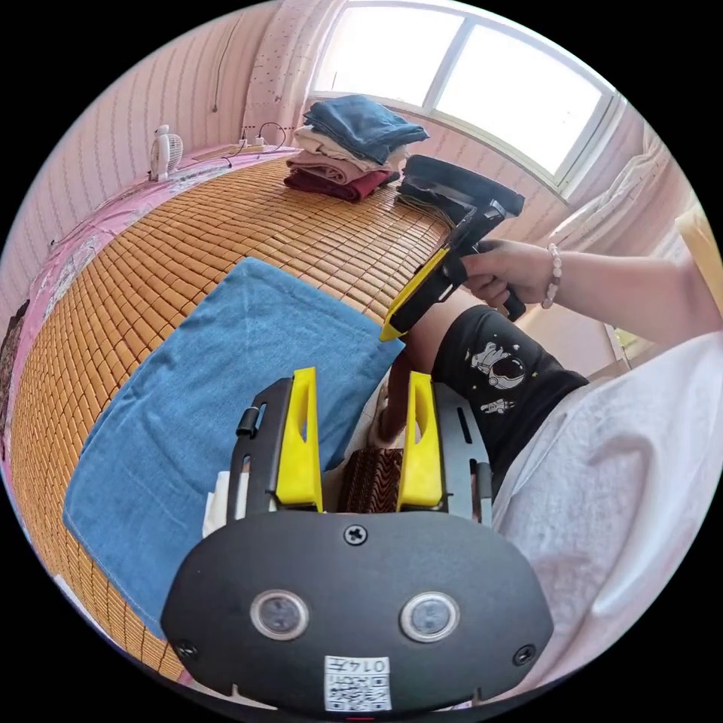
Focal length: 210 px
Find the distance between the surface at 470,370 and the camera.
[1] 0.401 m
[2] 0.267 m
Answer: 2
The surface at 284,340: more than 0.4 m from the lens or not?
[1] Yes
[2] No
Answer: 2
how far away is the surface at 280,465 from the camera in this shot
[1] 0.067 m
[2] 0.044 m
Answer: 1
Is the surface at 372,300 set back farther from the camera than the surface at 346,327?
[1] Yes
[2] No
Answer: 1
